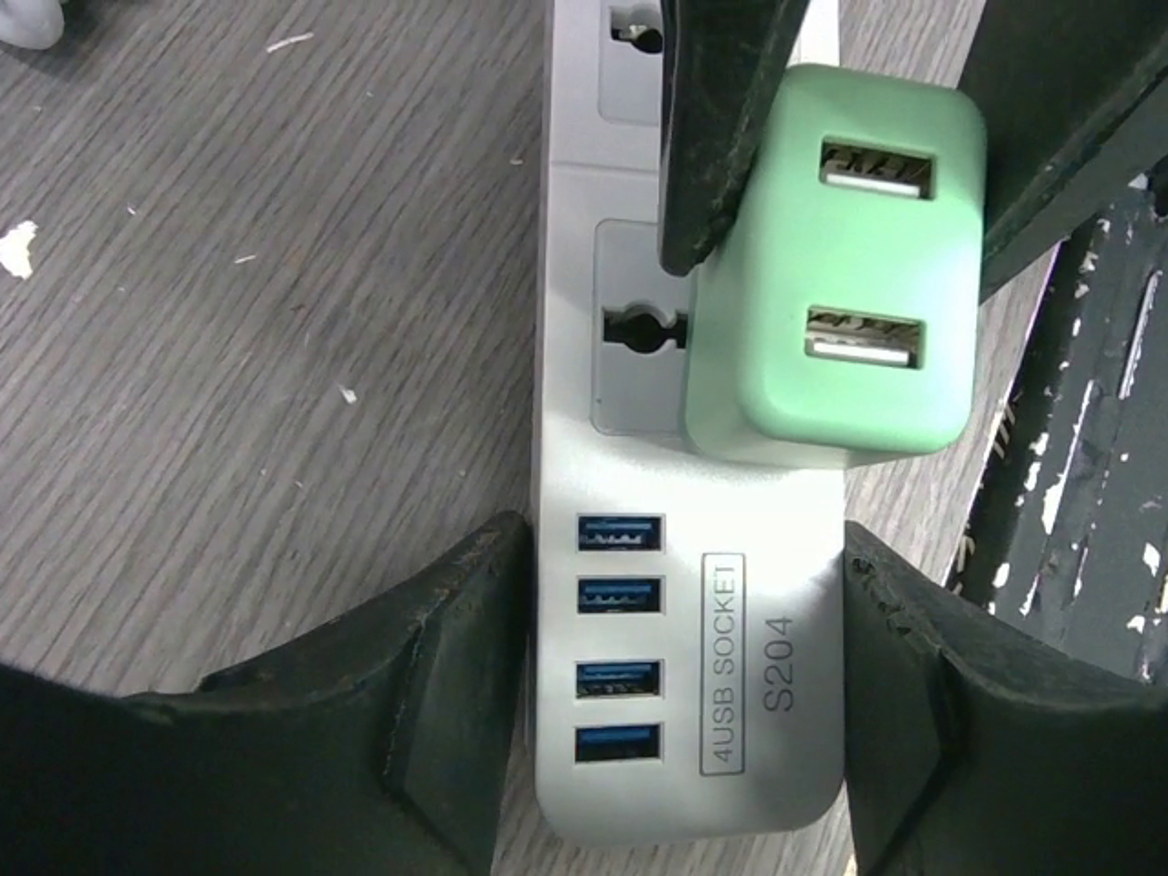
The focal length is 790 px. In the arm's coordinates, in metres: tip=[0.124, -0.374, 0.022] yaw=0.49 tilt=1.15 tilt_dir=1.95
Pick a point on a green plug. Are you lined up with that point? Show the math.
Green plug: pixel (834, 287)
Where the gripper would land if lowered vertically: (674, 537)
Gap right in the image ≈ -0.001 m
Gap up in the image ≈ 0.014 m
Image right, in the arm's axes = (cos(yaw), sin(yaw)) = (cos(0.49), sin(0.49)) = (0.882, 0.471)
Image up, in the arm's axes = (-sin(yaw), cos(yaw)) = (-0.471, 0.882)
Move = gap right × image right + gap up × image up = -0.001 × (0.882, 0.471) + 0.014 × (-0.471, 0.882) = (-0.007, 0.012) m
Target = tip + move = (0.124, -0.374) + (-0.007, 0.012) = (0.117, -0.362) m
Length of the move = √((-0.007)² + 0.012²) = 0.014 m
Lined up (within 0.02 m)? 0.014 < 0.02, so yes
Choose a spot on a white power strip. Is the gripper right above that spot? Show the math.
White power strip: pixel (685, 738)
Where the gripper would land if lowered vertically: (674, 537)
Gap right in the image ≈ -0.004 m
Gap up in the image ≈ -0.033 m
Image right, in the arm's axes = (cos(yaw), sin(yaw)) = (cos(0.49), sin(0.49)) = (0.882, 0.471)
Image up, in the arm's axes = (-sin(yaw), cos(yaw)) = (-0.471, 0.882)
Move = gap right × image right + gap up × image up = -0.004 × (0.882, 0.471) + (-0.033) × (-0.471, 0.882) = (0.012, -0.031) m
Target = tip + move = (0.124, -0.374) + (0.012, -0.031) = (0.136, -0.405) m
Length of the move = √(0.012² + (-0.031)²) = 0.033 m
Lined up (within 0.02 m)? 0.033 ≥ 0.02, so no
